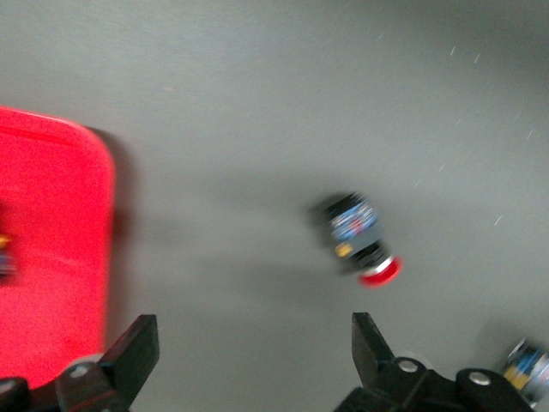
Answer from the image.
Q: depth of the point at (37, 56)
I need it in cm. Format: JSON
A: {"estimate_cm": 23.6}
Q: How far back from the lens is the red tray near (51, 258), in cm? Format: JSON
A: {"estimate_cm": 28.6}
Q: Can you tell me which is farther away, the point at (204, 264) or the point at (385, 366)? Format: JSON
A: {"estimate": "point at (204, 264)"}
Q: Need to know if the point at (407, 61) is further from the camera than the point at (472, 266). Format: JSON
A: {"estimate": false}
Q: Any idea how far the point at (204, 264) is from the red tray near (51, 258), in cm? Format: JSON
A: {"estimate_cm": 13.2}
